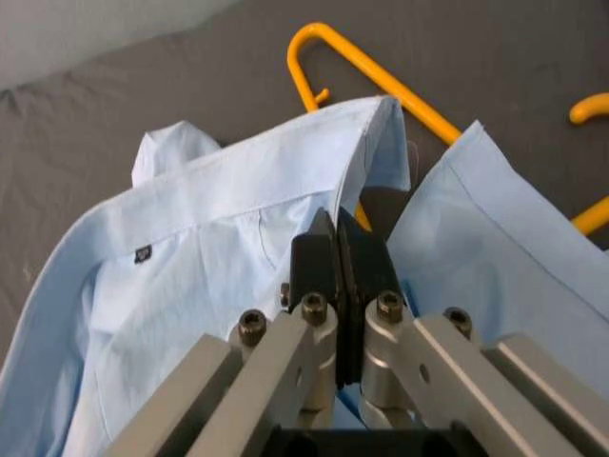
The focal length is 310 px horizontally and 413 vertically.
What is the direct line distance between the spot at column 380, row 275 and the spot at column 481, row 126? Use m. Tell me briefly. I get 0.190 m.
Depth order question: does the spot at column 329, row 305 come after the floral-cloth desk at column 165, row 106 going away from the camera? I can't spot any floral-cloth desk.
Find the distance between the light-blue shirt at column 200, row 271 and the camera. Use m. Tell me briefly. Approximately 0.231 m.
